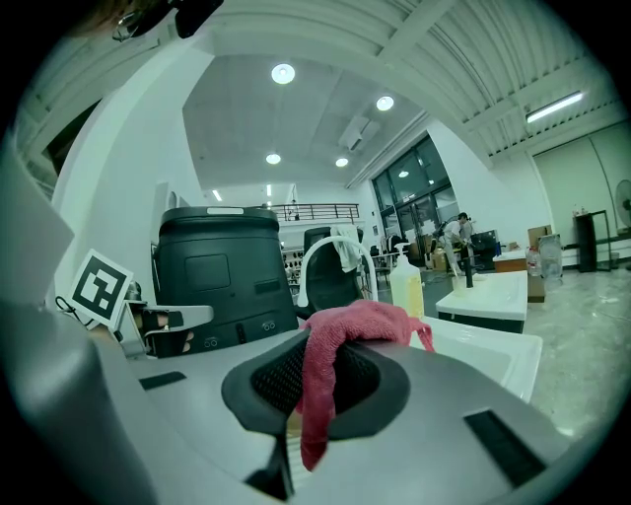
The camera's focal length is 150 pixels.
Distance of pixel (x=299, y=205) from the lens? Reply in plain English.
=> Close to 5.77 m.
Camera-to-pixel (x=197, y=209) range? Reply in plain English.
=> Its depth is about 0.42 m.
From the camera's point of view, is pixel (x=235, y=331) or pixel (x=251, y=145) farther away? Reply in plain English.
=> Pixel (x=251, y=145), by depth.
Pixel (x=234, y=284): less than 0.32 m from camera?
=> No.
Less than 8 m between the lens and pixel (x=285, y=231)?
=> Yes.
distance camera pixel (x=352, y=196)
Reply in plain English.
=> Its depth is about 7.03 m.
